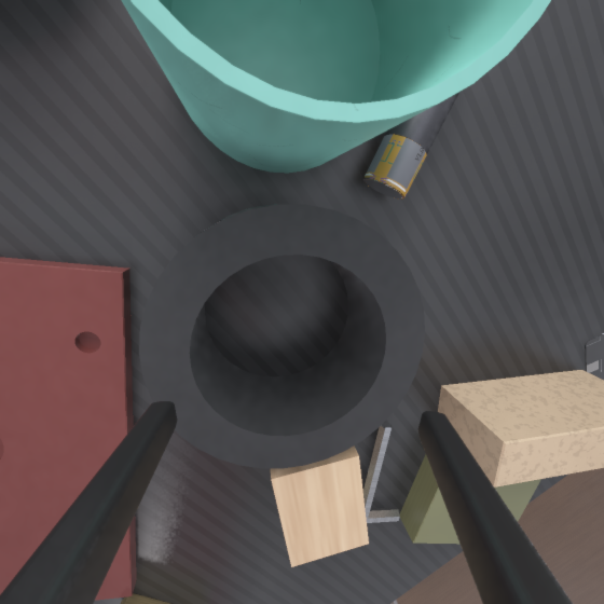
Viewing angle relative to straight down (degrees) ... 20
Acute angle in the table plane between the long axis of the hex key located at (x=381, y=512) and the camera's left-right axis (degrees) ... 81
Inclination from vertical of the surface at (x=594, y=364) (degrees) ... 90
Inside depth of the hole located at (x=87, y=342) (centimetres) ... 0.4
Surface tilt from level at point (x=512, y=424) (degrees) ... 90
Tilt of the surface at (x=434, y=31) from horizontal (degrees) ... 90
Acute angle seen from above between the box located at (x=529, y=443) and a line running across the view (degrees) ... 0
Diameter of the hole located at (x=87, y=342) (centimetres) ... 1.1
